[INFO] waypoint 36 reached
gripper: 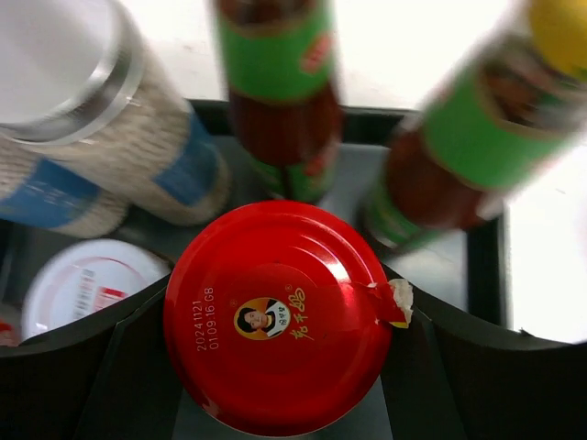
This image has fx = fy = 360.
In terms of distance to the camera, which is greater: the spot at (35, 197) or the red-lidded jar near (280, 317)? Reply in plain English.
Between the spot at (35, 197) and the red-lidded jar near (280, 317), the more distant from the lens is the spot at (35, 197).
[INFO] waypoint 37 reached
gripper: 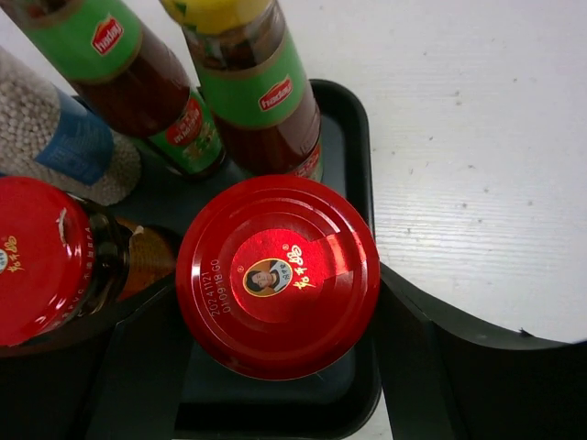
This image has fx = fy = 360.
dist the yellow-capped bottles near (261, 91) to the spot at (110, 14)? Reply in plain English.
Between the yellow-capped bottles near (261, 91) and the spot at (110, 14), the distance is 7.2 cm.
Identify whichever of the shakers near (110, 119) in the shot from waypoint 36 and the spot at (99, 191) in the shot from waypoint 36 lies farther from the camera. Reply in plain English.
Between the shakers near (110, 119) in the shot from waypoint 36 and the spot at (99, 191) in the shot from waypoint 36, the one lying at greater depth is the spot at (99, 191) in the shot from waypoint 36.
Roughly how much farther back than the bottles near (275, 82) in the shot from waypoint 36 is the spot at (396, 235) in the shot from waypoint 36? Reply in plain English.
The range offset of the spot at (396, 235) in the shot from waypoint 36 beyond the bottles near (275, 82) in the shot from waypoint 36 is 7.3 cm.
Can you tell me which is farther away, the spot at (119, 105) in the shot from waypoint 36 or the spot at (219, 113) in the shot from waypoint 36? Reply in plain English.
Comparing how far the spot at (119, 105) in the shot from waypoint 36 and the spot at (219, 113) in the shot from waypoint 36 are from the camera, the farther is the spot at (219, 113) in the shot from waypoint 36.
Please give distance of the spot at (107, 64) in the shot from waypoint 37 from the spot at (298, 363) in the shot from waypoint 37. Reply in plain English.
From the spot at (107, 64) in the shot from waypoint 37 to the spot at (298, 363) in the shot from waypoint 37 it is 14.1 cm.
